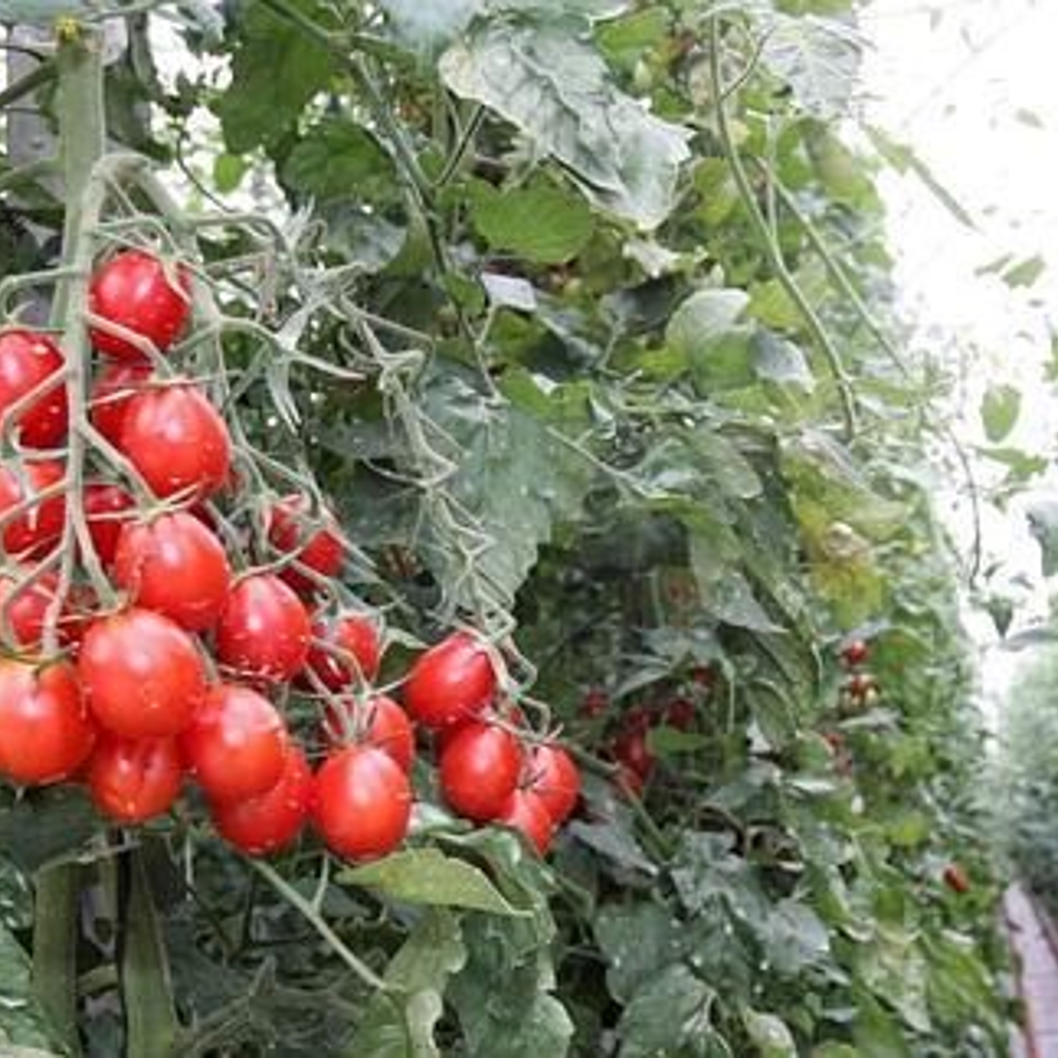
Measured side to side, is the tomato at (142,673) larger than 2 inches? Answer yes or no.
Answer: No
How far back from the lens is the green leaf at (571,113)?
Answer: Around 29.1 inches.
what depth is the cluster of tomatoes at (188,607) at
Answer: 23.3 inches from the camera.
